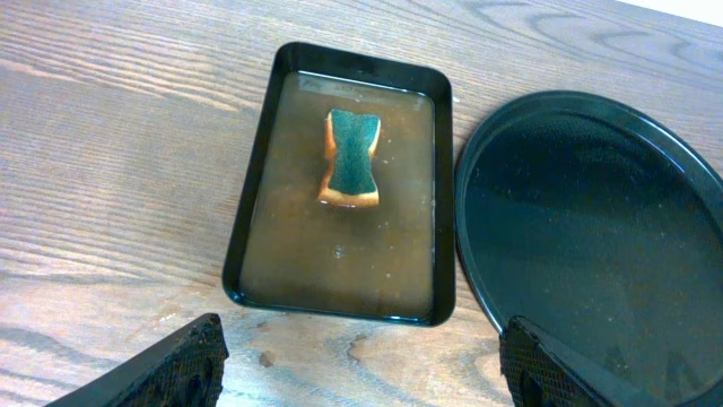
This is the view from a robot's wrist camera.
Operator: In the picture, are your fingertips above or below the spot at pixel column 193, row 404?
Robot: above
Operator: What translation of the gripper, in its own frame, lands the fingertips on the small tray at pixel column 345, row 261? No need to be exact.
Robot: left 2 cm; down 12 cm; forward 20 cm
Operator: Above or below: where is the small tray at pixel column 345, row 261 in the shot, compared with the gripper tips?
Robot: above
